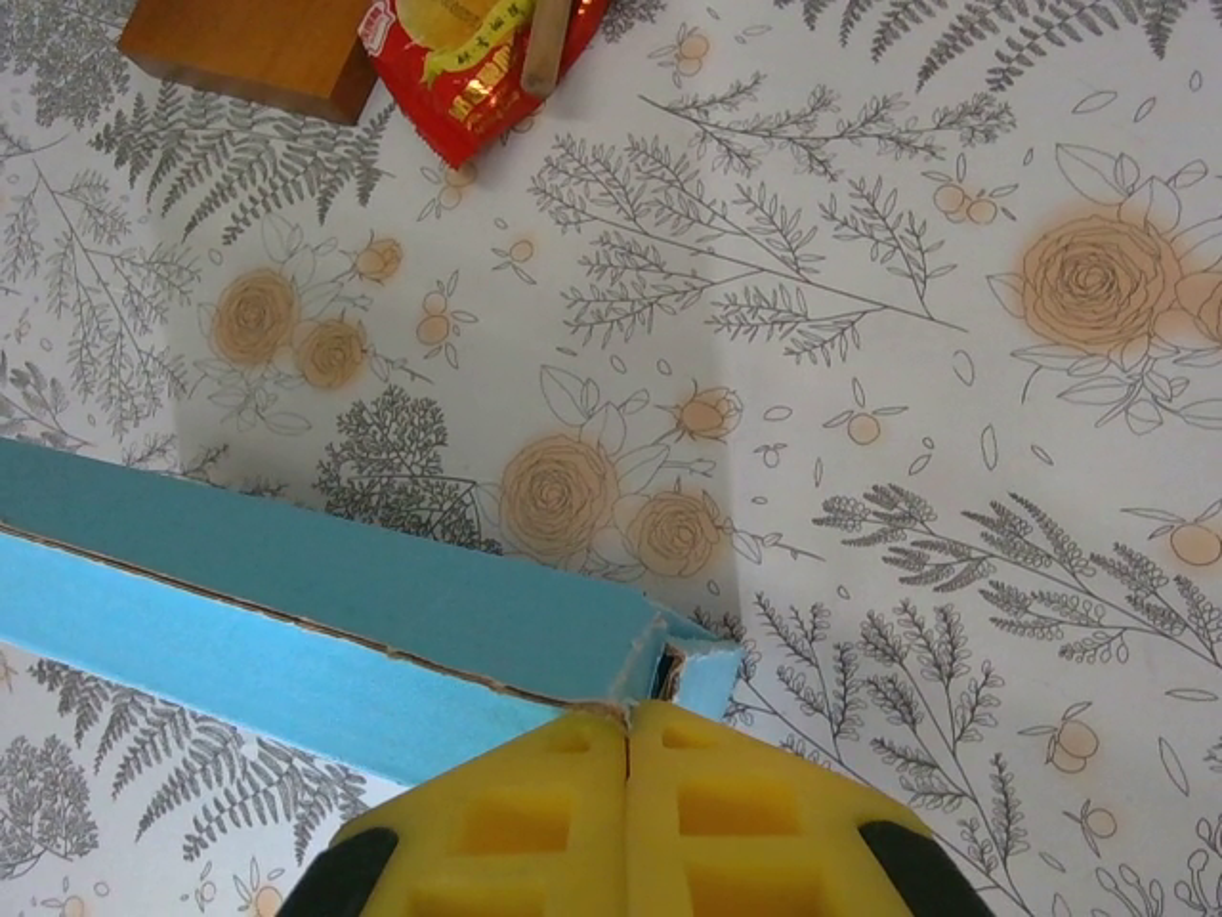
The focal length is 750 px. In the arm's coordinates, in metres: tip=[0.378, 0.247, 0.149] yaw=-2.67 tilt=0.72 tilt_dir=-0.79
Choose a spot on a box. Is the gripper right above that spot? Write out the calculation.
Box: pixel (392, 654)
Going straight down, the gripper lands at: (740, 682)
Offset right in the picture: about -0.027 m
Offset up in the picture: about 0.011 m
Picture right, in the arm's axes = (cos(yaw), sin(yaw)) = (cos(-2.67), sin(-2.67)) = (-0.891, -0.454)
Picture up, in the arm's axes = (-sin(yaw), cos(yaw)) = (0.454, -0.891)
Move = offset right * picture right + offset up * picture up = -0.027 * (-0.891, -0.454) + 0.011 * (0.454, -0.891) = (0.029, 0.002) m
Target = tip + move = (0.378, 0.247) + (0.029, 0.002) = (0.407, 0.249) m
Length of the move = sqrt(0.029^2 + 0.002^2) = 0.029 m
Lined up (within 0.02 m)? 0.029 >= 0.02, so no
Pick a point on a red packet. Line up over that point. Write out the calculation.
Red packet: pixel (447, 56)
Going straight down, the gripper lands at: (740, 682)
Offset right in the picture: about -0.087 m
Offset up in the picture: about 0.214 m
Picture right, in the arm's axes = (cos(yaw), sin(yaw)) = (cos(-2.67), sin(-2.67)) = (-0.891, -0.454)
Picture up, in the arm's axes = (-sin(yaw), cos(yaw)) = (0.454, -0.891)
Move = offset right * picture right + offset up * picture up = -0.087 * (-0.891, -0.454) + 0.214 * (0.454, -0.891) = (0.175, -0.151) m
Target = tip + move = (0.378, 0.247) + (0.175, -0.151) = (0.553, 0.096) m
Length of the move = sqrt(0.175^2 + (-0.151)^2) = 0.231 m
Lined up before the move (within 0.02 m)? 0.231 >= 0.02, so no
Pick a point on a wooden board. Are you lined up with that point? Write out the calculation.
Wooden board: pixel (291, 56)
Going straight down, the gripper lands at: (740, 682)
Offset right in the picture: about -0.157 m
Offset up in the picture: about 0.235 m
Picture right, in the arm's axes = (cos(yaw), sin(yaw)) = (cos(-2.67), sin(-2.67)) = (-0.891, -0.454)
Picture up, in the arm's axes = (-sin(yaw), cos(yaw)) = (0.454, -0.891)
Move = offset right * picture right + offset up * picture up = -0.157 * (-0.891, -0.454) + 0.235 * (0.454, -0.891) = (0.247, -0.138) m
Target = tip + move = (0.378, 0.247) + (0.247, -0.138) = (0.625, 0.109) m
Length of the move = sqrt(0.247^2 + (-0.138)^2) = 0.283 m
Lined up (within 0.02 m)? 0.283 >= 0.02, so no
